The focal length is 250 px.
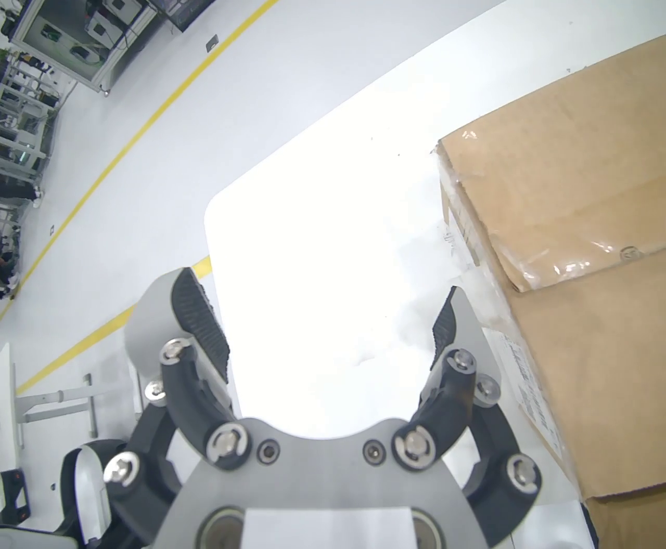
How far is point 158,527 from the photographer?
0.056 meters

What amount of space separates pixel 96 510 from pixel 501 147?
2066mm

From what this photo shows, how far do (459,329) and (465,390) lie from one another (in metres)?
0.027

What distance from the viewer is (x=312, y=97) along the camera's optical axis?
1.246 metres

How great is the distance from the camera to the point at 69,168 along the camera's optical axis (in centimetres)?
271.2

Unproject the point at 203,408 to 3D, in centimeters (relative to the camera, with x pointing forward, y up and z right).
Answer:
(6.7, -3.6, -3.3)

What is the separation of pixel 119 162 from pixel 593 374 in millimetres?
2997

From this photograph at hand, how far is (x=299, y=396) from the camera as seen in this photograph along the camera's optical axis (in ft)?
1.237

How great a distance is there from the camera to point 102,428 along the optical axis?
65.41 inches

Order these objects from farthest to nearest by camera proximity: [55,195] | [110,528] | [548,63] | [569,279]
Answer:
[55,195], [110,528], [548,63], [569,279]

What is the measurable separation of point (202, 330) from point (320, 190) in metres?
0.357

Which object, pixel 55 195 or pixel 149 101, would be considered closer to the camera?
pixel 149 101

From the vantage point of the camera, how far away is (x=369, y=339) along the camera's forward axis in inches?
13.54

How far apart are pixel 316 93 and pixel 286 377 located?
139.2 cm

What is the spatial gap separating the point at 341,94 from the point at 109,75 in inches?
124.62

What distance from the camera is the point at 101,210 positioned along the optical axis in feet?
6.977

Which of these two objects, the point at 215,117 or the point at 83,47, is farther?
the point at 83,47

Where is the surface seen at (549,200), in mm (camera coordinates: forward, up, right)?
(138, 45, 132)

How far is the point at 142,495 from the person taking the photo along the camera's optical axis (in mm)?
61

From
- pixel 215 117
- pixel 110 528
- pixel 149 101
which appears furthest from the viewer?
pixel 149 101

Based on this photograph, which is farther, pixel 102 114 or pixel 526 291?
pixel 102 114

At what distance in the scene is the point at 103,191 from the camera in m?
2.164

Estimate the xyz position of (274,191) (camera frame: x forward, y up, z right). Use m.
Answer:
(0.450, 0.158, -0.090)
